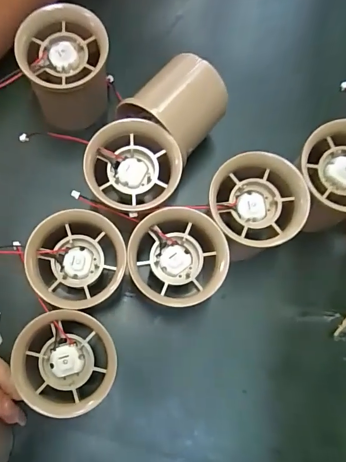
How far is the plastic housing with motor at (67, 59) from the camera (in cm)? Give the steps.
Endpoints: (62, 3), (62, 132)
True size ≈ 8.4 cm
Size in the image = 132 − 3 = 129 px
Focal length ≈ 360 px
Distance = focal length × true size / size in the image = 360 × 8.4 / 129 = 23.4 cm
